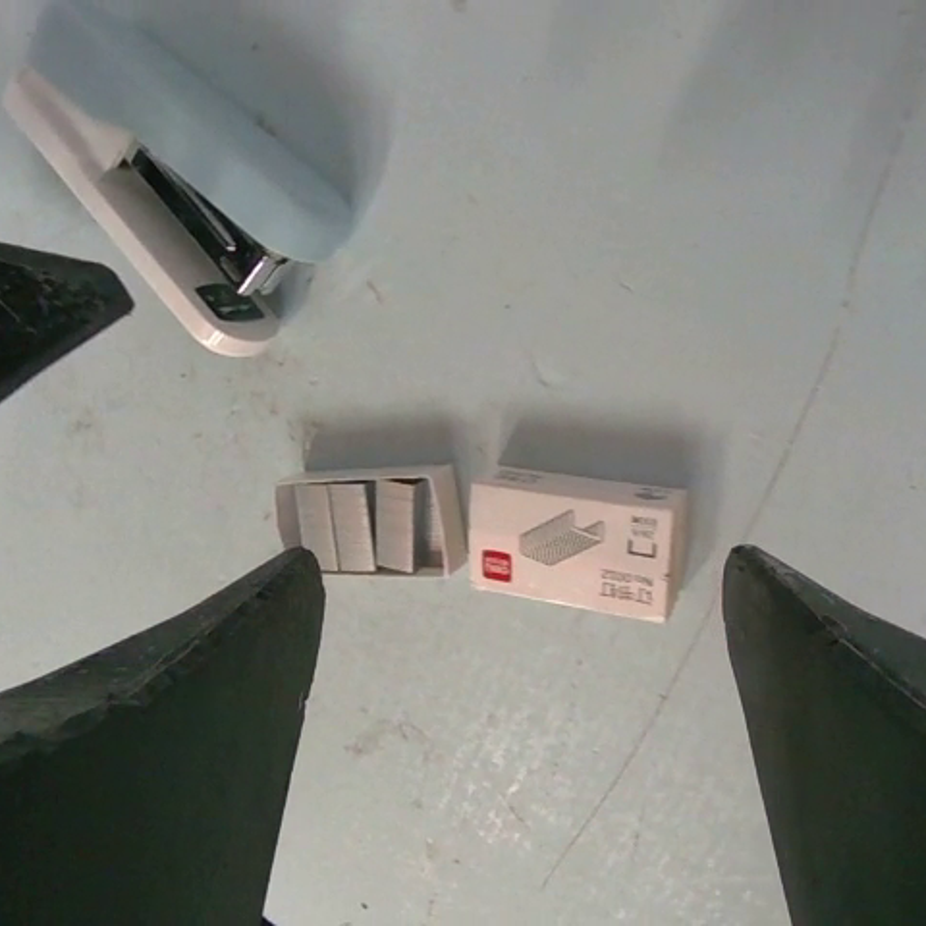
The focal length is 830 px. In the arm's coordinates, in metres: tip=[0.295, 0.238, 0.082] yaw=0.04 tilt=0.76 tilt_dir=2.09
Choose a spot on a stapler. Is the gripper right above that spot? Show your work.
Stapler: pixel (217, 211)
Going straight down, the gripper lands at: (631, 477)
Error right in the picture ≈ -0.111 m
Error up in the picture ≈ 0.069 m
Picture right, in the arm's axes = (cos(yaw), sin(yaw)) = (cos(0.04), sin(0.04)) = (0.999, 0.040)
Picture up, in the arm's axes = (-sin(yaw), cos(yaw)) = (-0.040, 0.999)
Move = error right × picture right + error up × picture up = -0.111 × (0.999, 0.040) + 0.069 × (-0.040, 0.999) = (-0.114, 0.064) m
Goal = tip + move = (0.295, 0.238) + (-0.114, 0.064) = (0.181, 0.302) m
Length of the move = √((-0.114)² + 0.064²) = 0.131 m
Lined up (within 0.02 m)? 0.131 ≥ 0.02, so no
